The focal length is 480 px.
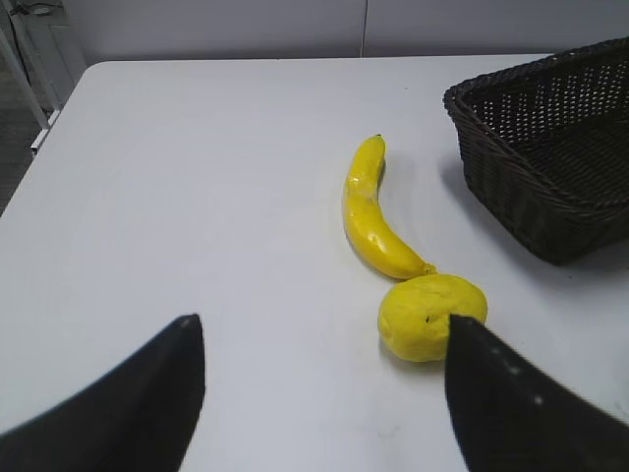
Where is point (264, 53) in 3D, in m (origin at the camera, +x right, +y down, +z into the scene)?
(-0.079, -0.253, 0.727)

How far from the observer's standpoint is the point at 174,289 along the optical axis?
17.04 inches

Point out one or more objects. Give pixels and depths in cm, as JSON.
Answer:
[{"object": "basket", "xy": [511, 188], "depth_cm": 41.3}]

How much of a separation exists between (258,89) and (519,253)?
396 mm

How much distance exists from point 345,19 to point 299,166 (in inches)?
10.92

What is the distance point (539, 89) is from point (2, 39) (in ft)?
4.512

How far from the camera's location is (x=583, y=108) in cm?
53.1

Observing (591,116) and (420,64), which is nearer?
(591,116)

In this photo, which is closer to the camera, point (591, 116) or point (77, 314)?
point (77, 314)

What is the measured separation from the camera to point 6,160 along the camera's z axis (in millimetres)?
1741

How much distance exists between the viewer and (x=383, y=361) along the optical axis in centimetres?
38.0

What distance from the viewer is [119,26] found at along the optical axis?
2.276 ft

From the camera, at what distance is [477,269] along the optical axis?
438 mm

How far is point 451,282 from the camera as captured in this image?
0.361m

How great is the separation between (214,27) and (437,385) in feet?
1.885

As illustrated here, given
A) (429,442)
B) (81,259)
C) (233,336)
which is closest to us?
(429,442)

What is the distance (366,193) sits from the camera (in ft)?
1.553

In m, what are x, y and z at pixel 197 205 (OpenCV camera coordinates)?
(-0.127, -0.018, 0.507)
